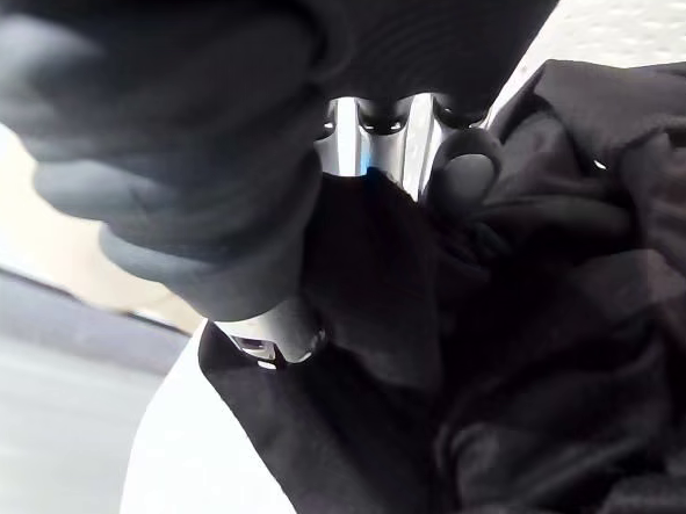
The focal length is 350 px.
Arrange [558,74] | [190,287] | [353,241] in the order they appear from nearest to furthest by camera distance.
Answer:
[190,287], [353,241], [558,74]

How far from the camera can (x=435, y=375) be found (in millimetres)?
100

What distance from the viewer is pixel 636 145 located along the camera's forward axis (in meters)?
0.139

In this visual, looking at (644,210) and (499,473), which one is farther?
(644,210)

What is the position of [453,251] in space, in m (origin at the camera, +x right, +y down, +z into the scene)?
(0.041, -0.002, 0.128)

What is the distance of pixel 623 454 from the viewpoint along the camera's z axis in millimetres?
93

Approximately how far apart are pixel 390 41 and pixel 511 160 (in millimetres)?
141

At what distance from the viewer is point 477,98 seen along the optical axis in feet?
0.271

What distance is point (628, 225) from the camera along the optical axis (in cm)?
13.4

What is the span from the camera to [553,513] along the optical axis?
8.7 centimetres

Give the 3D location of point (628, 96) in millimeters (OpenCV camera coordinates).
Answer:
(120, -67, 149)

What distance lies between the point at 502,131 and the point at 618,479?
16.8 cm

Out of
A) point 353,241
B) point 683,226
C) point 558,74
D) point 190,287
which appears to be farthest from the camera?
point 558,74

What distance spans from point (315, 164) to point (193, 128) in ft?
0.088

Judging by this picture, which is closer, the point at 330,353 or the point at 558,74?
the point at 330,353

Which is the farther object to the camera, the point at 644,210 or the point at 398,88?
the point at 644,210

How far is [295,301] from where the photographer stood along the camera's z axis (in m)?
0.083

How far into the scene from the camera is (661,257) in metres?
0.125

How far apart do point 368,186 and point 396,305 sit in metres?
0.031

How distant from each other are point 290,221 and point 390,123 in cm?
5.5

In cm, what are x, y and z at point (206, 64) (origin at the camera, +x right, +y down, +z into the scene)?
(-1.5, -2.2, 4.1)

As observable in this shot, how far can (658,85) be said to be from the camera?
146 mm

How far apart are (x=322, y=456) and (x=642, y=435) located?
92 mm
